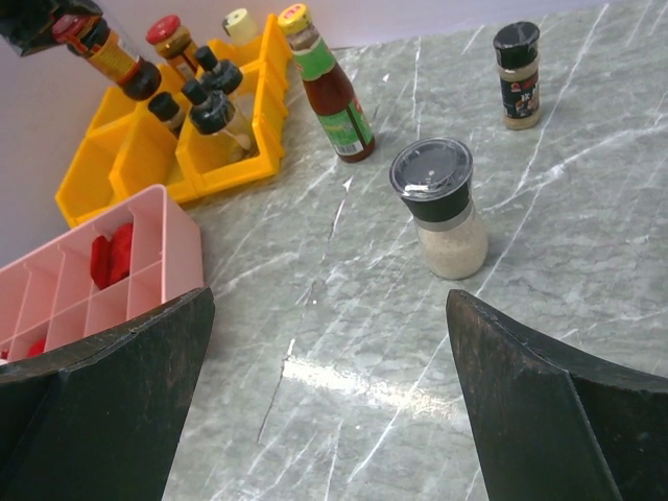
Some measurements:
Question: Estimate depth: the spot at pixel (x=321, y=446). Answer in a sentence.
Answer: The spot at pixel (x=321, y=446) has a depth from the camera of 36.0 centimeters.

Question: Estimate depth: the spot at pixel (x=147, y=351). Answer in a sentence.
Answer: The spot at pixel (x=147, y=351) has a depth from the camera of 10.2 centimeters.

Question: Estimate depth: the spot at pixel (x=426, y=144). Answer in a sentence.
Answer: The spot at pixel (x=426, y=144) has a depth from the camera of 31.9 centimeters.

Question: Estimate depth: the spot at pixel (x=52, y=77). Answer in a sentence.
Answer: The spot at pixel (x=52, y=77) has a depth from the camera of 70.6 centimeters.

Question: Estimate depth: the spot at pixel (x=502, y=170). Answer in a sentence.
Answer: The spot at pixel (x=502, y=170) has a depth from the camera of 43.9 centimeters.

